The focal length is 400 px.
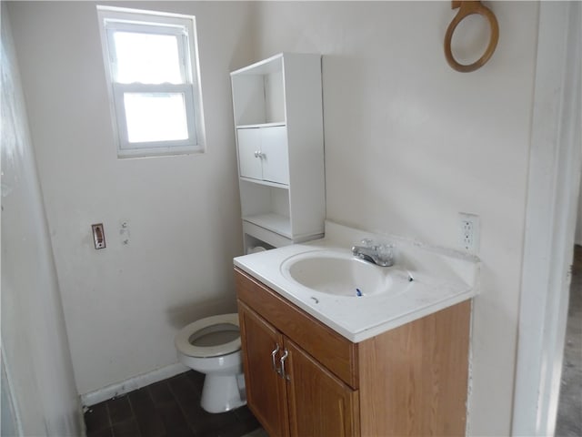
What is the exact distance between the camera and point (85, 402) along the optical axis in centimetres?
224

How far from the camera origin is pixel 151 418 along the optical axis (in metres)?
2.12

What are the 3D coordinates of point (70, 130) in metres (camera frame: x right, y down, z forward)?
(-1.10, -0.44, 2.01)

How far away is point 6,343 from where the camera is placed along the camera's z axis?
2.25 feet

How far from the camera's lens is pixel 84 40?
1973mm

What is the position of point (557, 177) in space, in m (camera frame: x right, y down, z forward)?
(0.72, -0.11, 1.08)

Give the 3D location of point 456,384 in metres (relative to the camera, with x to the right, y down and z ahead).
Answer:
(0.56, 0.57, 1.37)

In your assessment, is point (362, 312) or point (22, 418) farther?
point (362, 312)

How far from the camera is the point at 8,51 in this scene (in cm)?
153

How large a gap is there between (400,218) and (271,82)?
47.0 inches

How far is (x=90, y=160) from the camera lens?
2072 mm

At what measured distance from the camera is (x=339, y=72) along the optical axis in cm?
178

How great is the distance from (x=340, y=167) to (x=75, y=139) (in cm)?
134

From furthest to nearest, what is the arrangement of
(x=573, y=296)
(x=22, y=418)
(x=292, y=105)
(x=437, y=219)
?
(x=573, y=296) → (x=292, y=105) → (x=437, y=219) → (x=22, y=418)

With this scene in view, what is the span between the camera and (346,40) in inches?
67.6

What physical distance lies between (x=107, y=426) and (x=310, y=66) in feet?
6.80

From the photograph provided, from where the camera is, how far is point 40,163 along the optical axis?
77.2 inches

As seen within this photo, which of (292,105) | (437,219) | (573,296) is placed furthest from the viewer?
(573,296)

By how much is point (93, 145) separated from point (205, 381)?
4.56 ft

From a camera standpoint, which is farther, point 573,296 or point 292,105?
point 573,296

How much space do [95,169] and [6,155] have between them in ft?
3.71

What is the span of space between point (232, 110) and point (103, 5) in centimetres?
82

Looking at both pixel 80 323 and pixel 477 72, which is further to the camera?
pixel 80 323
